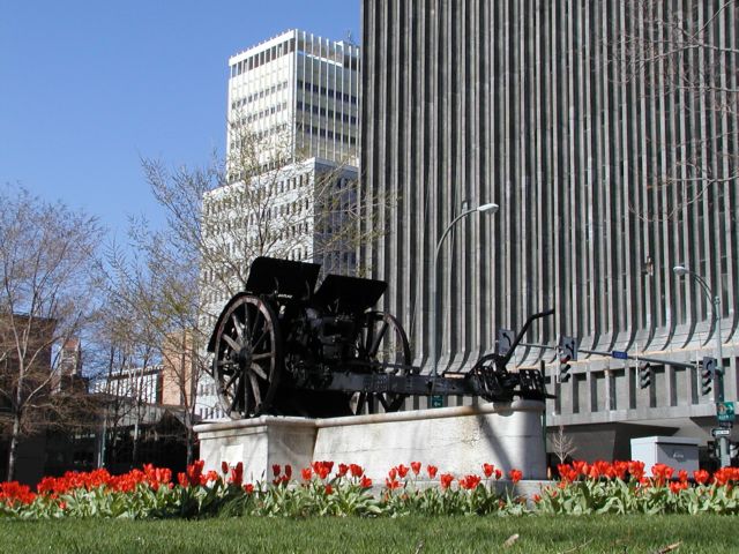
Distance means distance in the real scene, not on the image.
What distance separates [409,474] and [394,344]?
19.3m

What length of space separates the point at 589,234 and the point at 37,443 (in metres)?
36.8

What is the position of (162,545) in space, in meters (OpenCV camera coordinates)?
(-1.48, 1.92, 7.83)

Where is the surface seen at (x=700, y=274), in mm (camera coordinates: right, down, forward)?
(19381, -169, 64062)

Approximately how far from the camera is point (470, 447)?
12953 mm

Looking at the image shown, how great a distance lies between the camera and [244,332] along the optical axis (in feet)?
53.5

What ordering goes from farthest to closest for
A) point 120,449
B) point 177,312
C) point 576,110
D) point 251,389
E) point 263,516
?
point 576,110
point 120,449
point 177,312
point 251,389
point 263,516

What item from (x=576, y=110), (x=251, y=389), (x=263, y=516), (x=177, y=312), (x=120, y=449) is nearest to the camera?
(x=263, y=516)

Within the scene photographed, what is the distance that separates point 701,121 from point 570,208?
1263 centimetres

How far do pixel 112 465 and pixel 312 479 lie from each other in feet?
178

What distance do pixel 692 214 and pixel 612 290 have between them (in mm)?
7813

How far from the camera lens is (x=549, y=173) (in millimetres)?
76500

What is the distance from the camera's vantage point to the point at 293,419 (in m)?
15.1

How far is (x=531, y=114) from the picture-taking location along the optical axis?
259ft

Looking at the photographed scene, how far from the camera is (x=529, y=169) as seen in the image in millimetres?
78000

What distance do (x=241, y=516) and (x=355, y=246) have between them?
2166 cm

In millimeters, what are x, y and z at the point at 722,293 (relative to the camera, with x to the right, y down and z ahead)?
(20101, 954, 62312)

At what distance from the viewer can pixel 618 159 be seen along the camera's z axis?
232 ft

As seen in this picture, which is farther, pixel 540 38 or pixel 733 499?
pixel 540 38

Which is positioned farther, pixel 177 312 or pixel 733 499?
pixel 177 312

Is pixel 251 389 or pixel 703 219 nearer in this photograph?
pixel 251 389

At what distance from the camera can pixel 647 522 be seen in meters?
9.66

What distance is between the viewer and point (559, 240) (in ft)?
244
